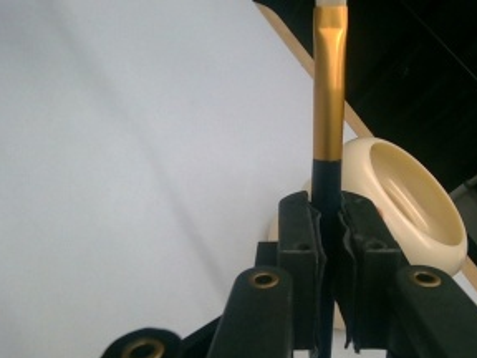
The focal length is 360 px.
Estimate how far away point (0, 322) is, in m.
0.144
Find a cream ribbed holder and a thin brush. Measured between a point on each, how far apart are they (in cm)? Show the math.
Cream ribbed holder: pixel (406, 199), depth ≈ 26.4 cm
Thin brush: pixel (327, 100), depth ≈ 8.7 cm
Difference in the image plane ≈ 7.9 cm
Depth difference = 26.4 - 8.7 = 17.7 cm
Total distance = √(difference in the image plane² + depth difference²) = √(7.9² + 17.7²) = 19.4 cm
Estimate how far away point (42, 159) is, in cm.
19.6
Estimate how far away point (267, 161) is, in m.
0.323
